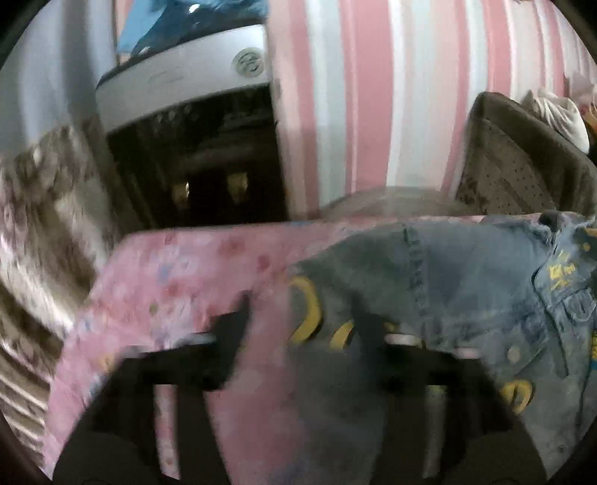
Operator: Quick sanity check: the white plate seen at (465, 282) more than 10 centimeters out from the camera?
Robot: No white plate visible
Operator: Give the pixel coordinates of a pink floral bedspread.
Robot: (179, 276)
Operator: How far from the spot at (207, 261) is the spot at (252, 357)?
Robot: 13.0 centimeters
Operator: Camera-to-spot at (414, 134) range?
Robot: 63.1 centimeters
